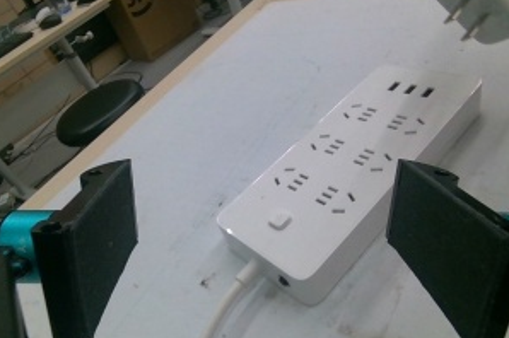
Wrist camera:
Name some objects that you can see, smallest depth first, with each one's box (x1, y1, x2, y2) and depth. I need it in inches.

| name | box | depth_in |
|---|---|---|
| white power strip | [217, 67, 482, 306] | 9.4 |
| black round stool | [56, 79, 145, 147] | 45.1 |
| black computer mouse | [38, 14, 61, 29] | 52.8 |

